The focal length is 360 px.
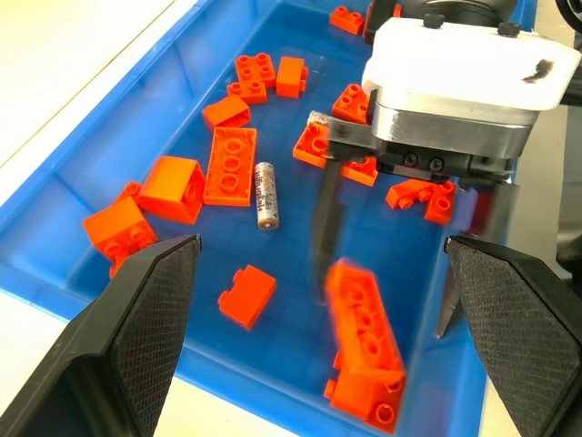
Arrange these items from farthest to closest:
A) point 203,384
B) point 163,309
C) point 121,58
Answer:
point 121,58
point 203,384
point 163,309

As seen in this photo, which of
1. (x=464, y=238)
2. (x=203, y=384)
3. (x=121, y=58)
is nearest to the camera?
(x=464, y=238)

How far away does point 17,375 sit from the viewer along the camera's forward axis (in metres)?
0.184

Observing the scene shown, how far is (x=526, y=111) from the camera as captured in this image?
99 mm

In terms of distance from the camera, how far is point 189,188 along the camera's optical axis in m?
0.219

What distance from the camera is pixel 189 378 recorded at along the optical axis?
139mm

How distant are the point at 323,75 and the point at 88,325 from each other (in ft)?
0.923

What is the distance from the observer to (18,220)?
0.170m

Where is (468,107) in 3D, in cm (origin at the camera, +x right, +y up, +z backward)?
(5.1, 3.2, -10.2)

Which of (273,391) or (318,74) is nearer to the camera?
(273,391)

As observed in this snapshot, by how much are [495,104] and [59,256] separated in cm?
21.5

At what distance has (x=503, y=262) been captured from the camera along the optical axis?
76 millimetres

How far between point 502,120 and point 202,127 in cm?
21.0

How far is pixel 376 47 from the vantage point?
103 millimetres

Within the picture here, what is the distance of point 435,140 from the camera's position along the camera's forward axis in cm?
11.3

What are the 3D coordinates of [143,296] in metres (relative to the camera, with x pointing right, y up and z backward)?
(-0.027, -0.014, -0.065)

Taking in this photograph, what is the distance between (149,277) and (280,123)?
0.715 feet

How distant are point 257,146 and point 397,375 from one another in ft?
0.565

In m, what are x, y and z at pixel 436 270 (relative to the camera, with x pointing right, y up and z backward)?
(0.087, -0.030, -0.215)

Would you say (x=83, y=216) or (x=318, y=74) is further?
(x=318, y=74)

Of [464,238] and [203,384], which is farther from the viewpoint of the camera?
[203,384]

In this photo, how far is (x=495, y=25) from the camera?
0.128 metres

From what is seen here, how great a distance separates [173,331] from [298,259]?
144 millimetres
